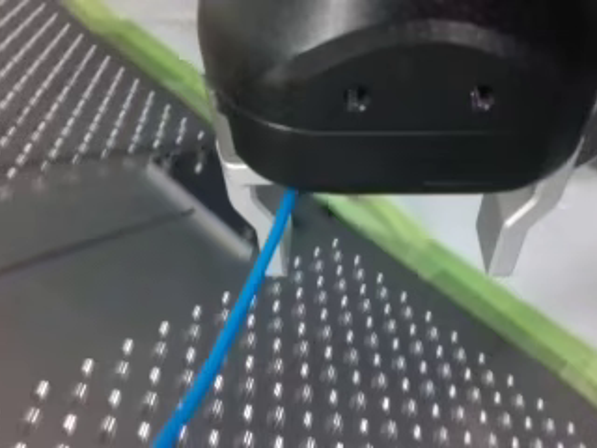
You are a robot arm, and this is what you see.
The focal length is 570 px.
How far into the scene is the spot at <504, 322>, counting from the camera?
That's 36.5 centimeters.
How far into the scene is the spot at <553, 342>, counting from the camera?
That's 36.3 centimeters.
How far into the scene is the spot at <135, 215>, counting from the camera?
That's 34.4 centimeters.
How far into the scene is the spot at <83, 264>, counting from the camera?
That's 30.1 centimeters.
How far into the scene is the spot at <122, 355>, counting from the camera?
That's 26.3 centimeters.
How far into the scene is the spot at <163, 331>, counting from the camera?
That's 28.1 centimeters.
